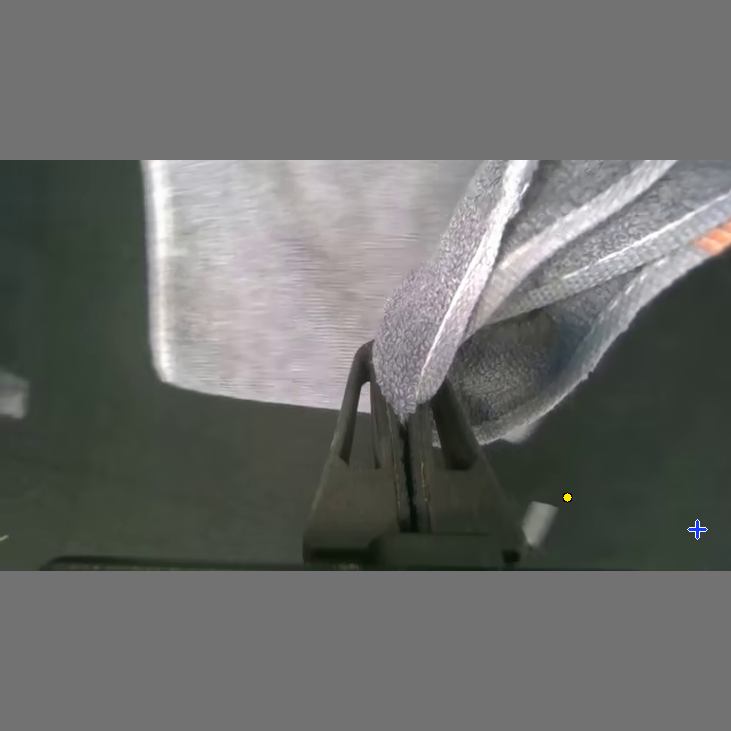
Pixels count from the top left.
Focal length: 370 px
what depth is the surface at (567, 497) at 22.7 cm
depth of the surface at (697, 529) 23.6 cm
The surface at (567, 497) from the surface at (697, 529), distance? 9.2 cm
